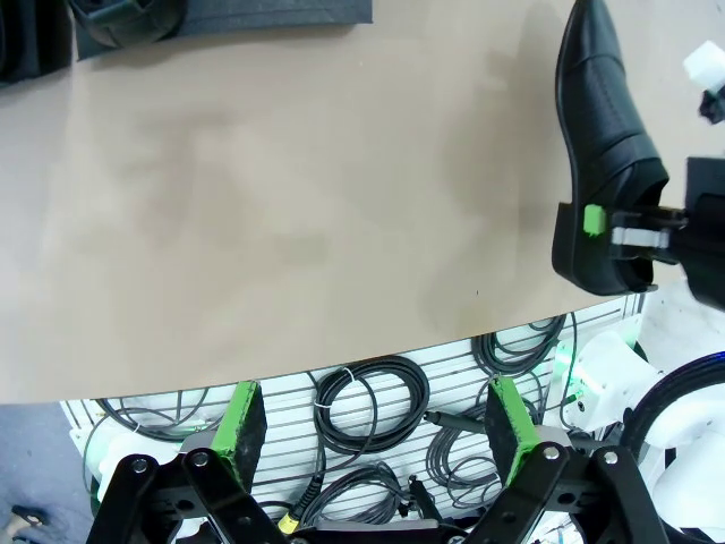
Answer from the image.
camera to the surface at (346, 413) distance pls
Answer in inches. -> 23.5 in.
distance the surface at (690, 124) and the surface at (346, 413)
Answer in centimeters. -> 67.6 cm.
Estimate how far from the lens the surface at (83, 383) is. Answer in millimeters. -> 341 mm.
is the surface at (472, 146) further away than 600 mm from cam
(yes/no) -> No.
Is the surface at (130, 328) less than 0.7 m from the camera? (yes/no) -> Yes.
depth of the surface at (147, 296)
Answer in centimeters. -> 33.3 cm.
